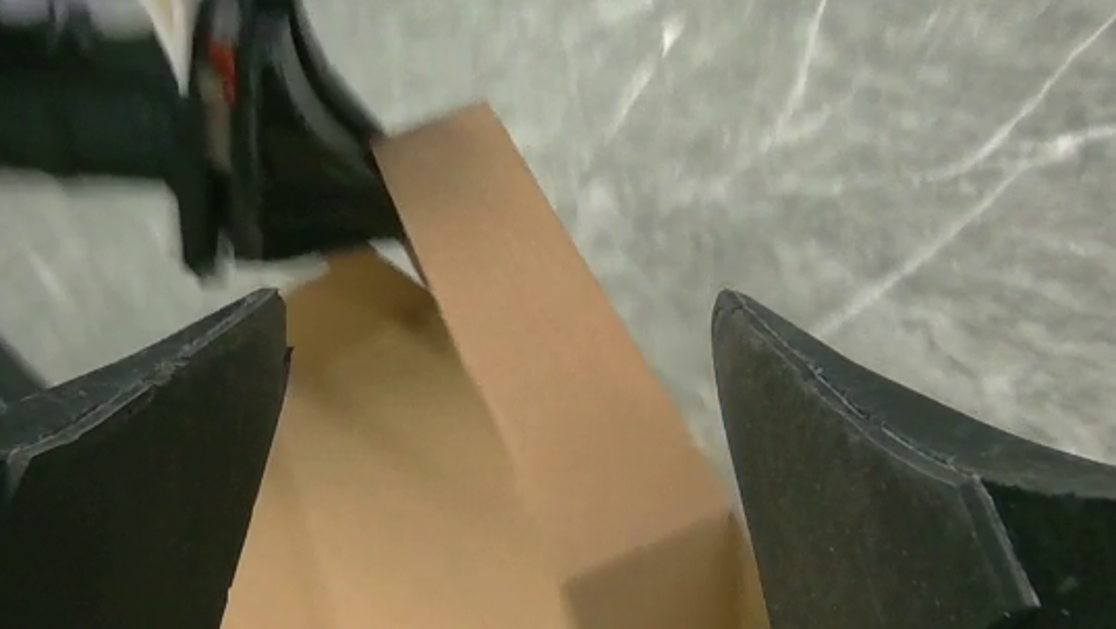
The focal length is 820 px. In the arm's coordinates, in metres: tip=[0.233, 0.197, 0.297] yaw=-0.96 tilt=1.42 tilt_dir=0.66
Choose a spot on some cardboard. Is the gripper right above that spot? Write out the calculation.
Cardboard: pixel (494, 530)
Spot straight below the gripper: (600, 428)
Gap right in the image ≈ -0.067 m
Gap up in the image ≈ -0.007 m
Image right, in the arm's axes = (cos(yaw), sin(yaw)) = (cos(-0.96), sin(-0.96)) = (0.574, -0.819)
Image up, in the arm's axes = (-sin(yaw), cos(yaw)) = (0.819, 0.574)
Move = gap right × image right + gap up × image up = -0.067 × (0.574, -0.819) + (-0.007) × (0.819, 0.574) = (-0.044, 0.051) m
Target = tip + move = (0.233, 0.197) + (-0.044, 0.051) = (0.189, 0.248) m
Distance to move = √((-0.044)² + 0.051²) = 0.067 m
Lined up (within 0.02 m)? 0.067 ≥ 0.02, so no
